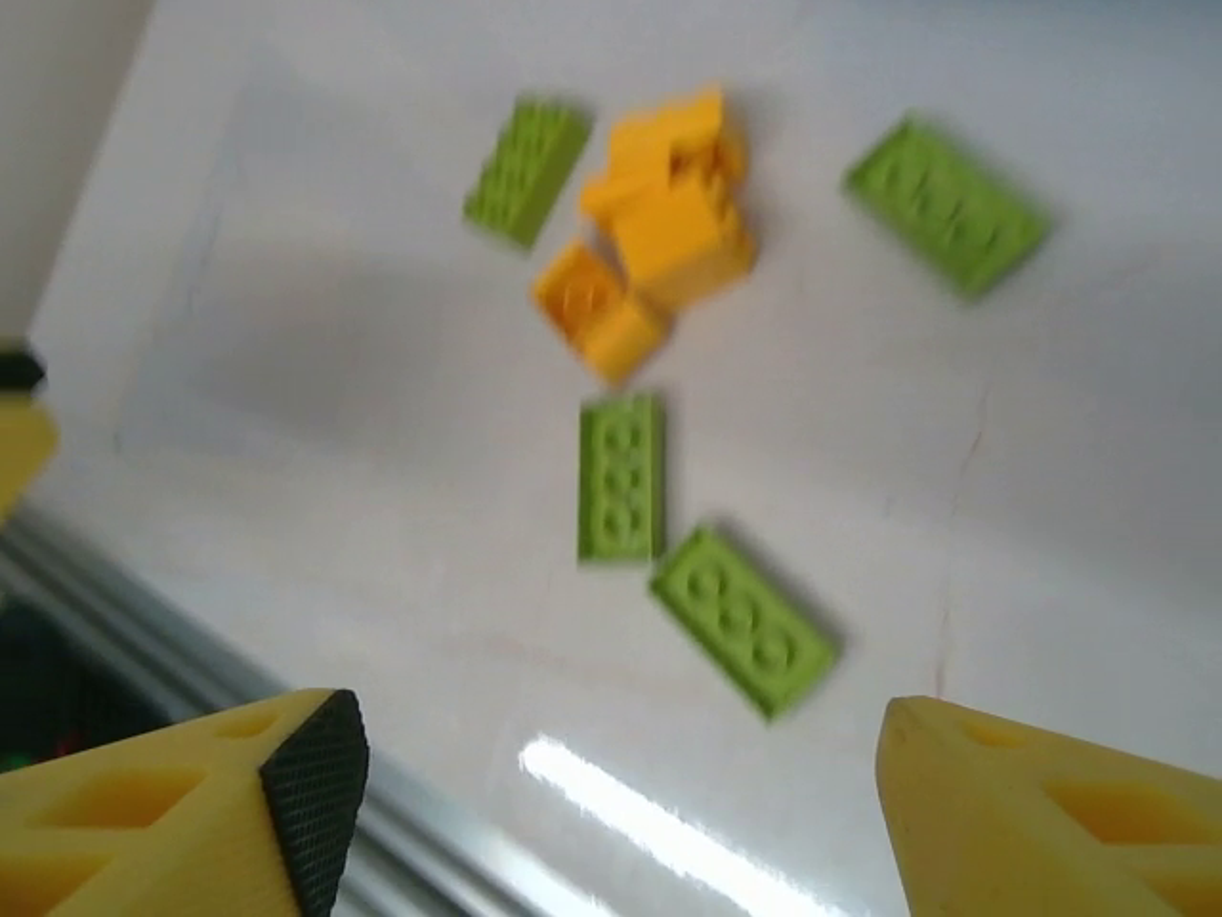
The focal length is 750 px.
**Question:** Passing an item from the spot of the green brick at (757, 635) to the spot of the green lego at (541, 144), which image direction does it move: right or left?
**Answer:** left

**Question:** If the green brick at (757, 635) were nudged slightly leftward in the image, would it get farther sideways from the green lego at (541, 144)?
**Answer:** no

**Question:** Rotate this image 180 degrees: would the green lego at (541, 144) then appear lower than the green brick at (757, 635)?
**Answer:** yes

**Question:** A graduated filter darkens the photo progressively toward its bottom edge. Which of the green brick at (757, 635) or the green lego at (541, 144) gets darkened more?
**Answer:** the green brick

